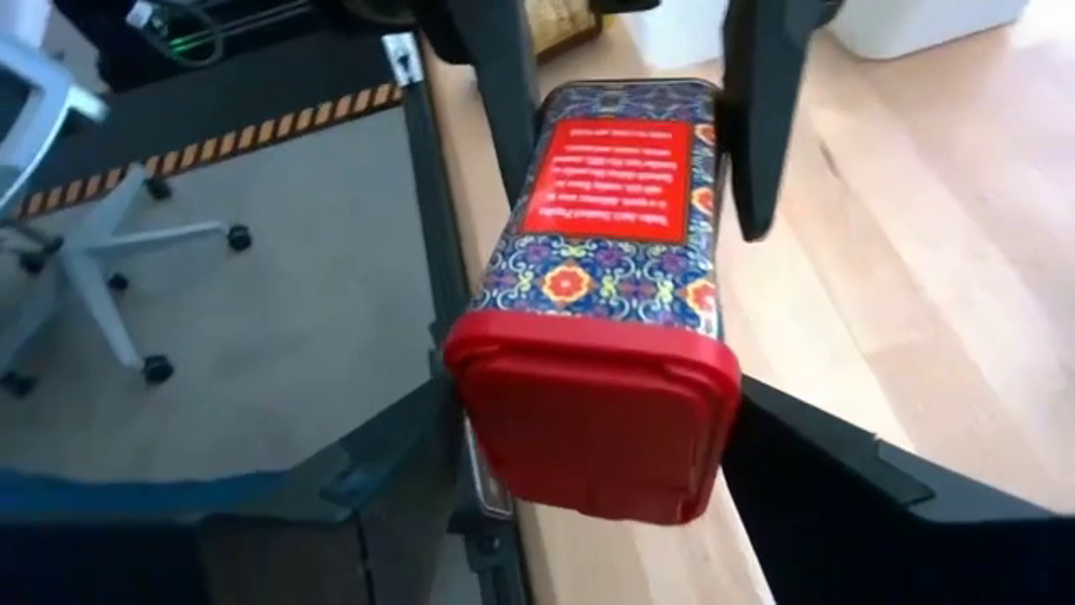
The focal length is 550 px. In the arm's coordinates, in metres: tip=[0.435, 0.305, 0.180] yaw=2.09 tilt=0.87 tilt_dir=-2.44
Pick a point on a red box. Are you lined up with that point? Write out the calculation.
Red box: pixel (592, 360)
Spot straight below the gripper: (586, 397)
Offset right in the image: about 0.004 m
Offset up in the image: about -0.005 m, after correcting for the viewing angle (in raw pixels, the point is above the landing spot)
Image right, in the arm's axes = (cos(yaw), sin(yaw)) = (cos(2.09), sin(2.09)) = (-0.496, 0.868)
Image up, in the arm's axes = (-sin(yaw), cos(yaw)) = (-0.868, -0.496)
Move = offset right * image right + offset up * image up = 0.004 * (-0.496, 0.868) + (-0.005) * (-0.868, -0.496) = (0.002, 0.006) m
Goal = tip + move = (0.435, 0.305) + (0.002, 0.006) = (0.437, 0.311) m
Distance to move = sqrt(0.002^2 + 0.006^2) = 0.006 m
Lined up (within 0.02 m)? 0.006 < 0.02, so yes
